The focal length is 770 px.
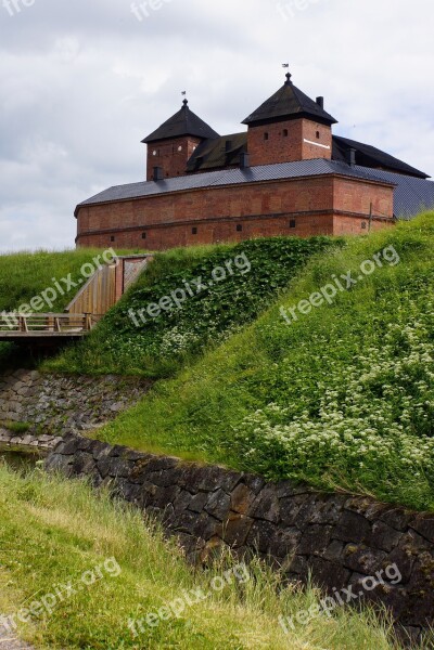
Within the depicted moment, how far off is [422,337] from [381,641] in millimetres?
7543

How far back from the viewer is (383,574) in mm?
8570

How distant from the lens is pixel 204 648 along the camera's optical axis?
6023mm

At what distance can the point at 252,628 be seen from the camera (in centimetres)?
666

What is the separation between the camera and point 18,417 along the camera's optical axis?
952 inches

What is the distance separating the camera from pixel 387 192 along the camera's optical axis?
38594 mm

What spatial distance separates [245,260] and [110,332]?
16.5ft

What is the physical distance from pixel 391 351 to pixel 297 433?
285cm

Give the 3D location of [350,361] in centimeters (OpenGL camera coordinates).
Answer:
(239, -65, -1379)

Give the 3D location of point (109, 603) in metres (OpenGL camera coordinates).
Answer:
(-0.92, -2.39, -6.63)

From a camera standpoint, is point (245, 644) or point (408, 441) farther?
point (408, 441)

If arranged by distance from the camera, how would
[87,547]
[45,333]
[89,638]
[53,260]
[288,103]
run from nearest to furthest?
[89,638] < [87,547] < [45,333] < [53,260] < [288,103]

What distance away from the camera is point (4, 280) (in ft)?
109

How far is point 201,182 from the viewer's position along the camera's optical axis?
1608 inches

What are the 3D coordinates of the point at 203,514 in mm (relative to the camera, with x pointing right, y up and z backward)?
(-198, -2759, -11281)

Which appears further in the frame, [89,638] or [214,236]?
[214,236]

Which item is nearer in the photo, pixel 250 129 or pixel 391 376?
pixel 391 376

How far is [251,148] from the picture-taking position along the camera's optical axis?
164ft

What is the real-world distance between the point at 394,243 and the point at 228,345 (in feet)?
16.6

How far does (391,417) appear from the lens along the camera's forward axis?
438 inches

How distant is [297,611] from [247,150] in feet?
148

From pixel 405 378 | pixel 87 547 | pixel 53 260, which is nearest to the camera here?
pixel 87 547

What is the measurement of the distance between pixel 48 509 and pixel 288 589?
3.72 m
